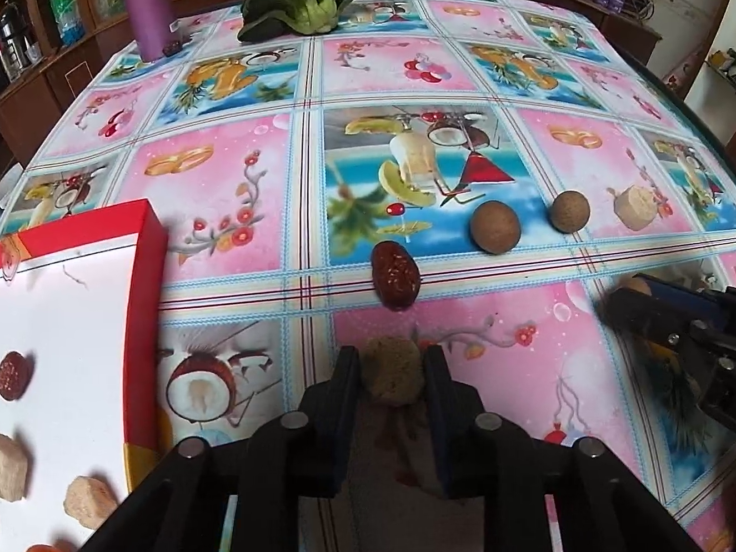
the red date at 396,275 longest visible dimension: 2.9 cm
the red date at 396,275 distance to camera: 13.4 cm
object width the red date at 396,275: 1.8 cm
